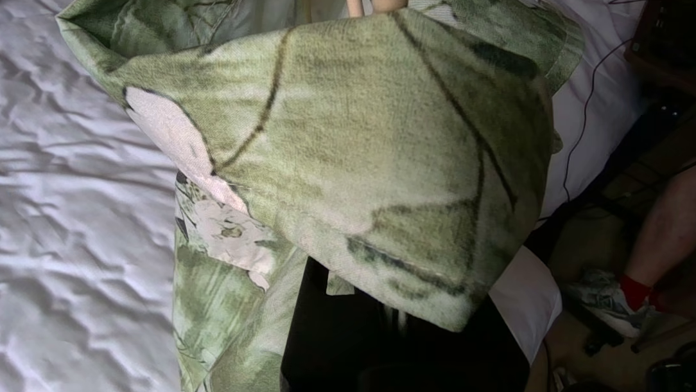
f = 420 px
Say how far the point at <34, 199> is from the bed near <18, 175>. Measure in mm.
48
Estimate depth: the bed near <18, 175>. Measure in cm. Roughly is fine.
52
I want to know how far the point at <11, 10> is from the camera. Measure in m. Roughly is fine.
0.70
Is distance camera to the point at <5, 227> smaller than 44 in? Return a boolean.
True
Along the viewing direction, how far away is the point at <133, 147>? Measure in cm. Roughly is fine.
59
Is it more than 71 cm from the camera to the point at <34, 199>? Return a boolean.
False
